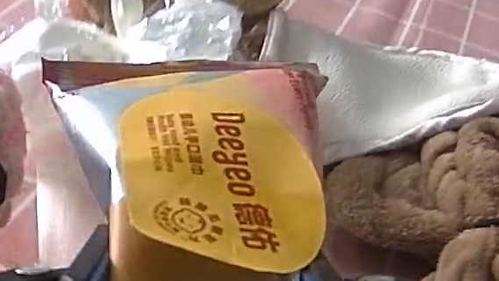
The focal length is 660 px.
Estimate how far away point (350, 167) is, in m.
0.257
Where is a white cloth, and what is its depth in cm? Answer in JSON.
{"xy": [385, 99], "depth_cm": 31.4}
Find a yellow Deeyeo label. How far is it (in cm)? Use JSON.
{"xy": [219, 182], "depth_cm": 14.6}
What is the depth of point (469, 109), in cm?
26.5
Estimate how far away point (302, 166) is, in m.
0.153
